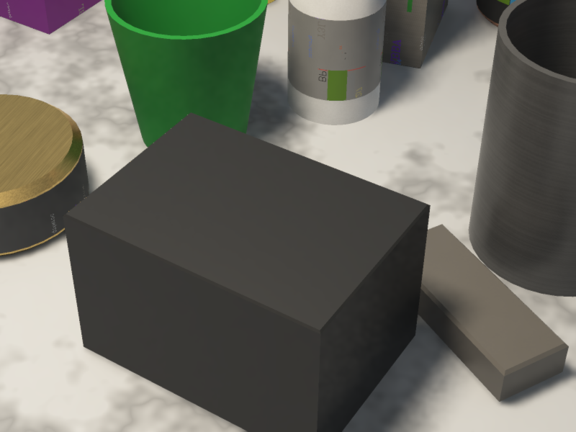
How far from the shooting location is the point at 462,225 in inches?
20.42

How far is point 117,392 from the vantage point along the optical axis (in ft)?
1.442

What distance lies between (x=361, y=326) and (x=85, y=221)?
0.107m

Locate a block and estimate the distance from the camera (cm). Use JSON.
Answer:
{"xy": [484, 320], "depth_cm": 44.7}

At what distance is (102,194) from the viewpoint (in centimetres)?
42.1

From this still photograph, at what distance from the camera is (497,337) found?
1.444 ft

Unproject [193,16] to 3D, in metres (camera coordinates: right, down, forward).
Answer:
(-0.048, -0.100, 0.566)

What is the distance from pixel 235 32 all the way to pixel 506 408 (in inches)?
7.93

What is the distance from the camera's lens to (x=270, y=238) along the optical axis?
40.3 centimetres

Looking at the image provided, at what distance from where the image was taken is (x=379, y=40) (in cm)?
56.0

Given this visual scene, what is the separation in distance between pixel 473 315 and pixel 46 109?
221 mm

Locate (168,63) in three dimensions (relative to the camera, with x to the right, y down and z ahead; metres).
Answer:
(-0.054, -0.069, 0.506)

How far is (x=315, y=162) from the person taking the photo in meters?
0.437

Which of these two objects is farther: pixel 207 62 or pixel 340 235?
pixel 207 62

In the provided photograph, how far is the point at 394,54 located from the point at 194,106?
14.3 cm

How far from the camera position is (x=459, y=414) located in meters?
0.433

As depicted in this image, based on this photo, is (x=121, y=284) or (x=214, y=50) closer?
(x=121, y=284)
